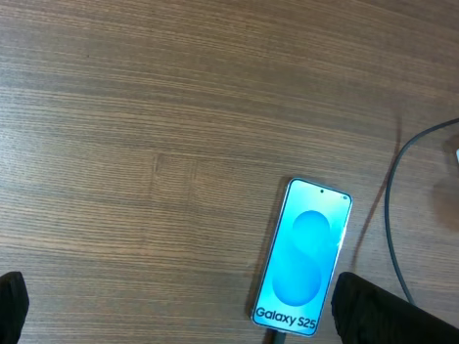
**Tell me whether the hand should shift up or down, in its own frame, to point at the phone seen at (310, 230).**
down

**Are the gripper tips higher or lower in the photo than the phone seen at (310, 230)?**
lower

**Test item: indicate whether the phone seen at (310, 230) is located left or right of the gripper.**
right

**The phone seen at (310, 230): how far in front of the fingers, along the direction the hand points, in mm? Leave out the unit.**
185

